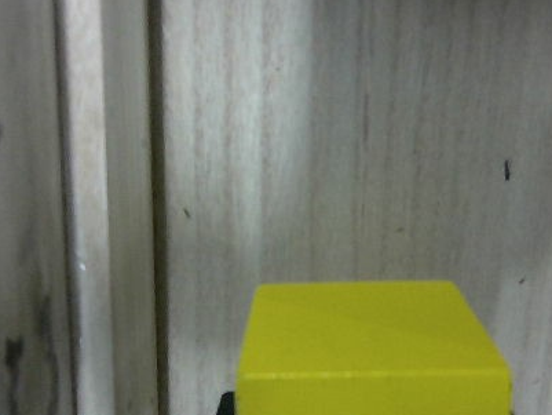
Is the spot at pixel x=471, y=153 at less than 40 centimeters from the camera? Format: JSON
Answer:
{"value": true}
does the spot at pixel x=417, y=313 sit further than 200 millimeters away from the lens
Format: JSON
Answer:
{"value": false}
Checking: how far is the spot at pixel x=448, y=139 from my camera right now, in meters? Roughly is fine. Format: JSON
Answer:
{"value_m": 0.17}
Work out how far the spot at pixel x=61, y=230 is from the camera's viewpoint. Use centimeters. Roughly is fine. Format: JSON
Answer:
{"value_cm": 13}
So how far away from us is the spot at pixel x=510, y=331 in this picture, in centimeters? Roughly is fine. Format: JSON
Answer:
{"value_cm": 18}
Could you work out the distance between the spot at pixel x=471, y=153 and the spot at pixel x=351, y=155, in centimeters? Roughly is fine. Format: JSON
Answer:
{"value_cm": 3}
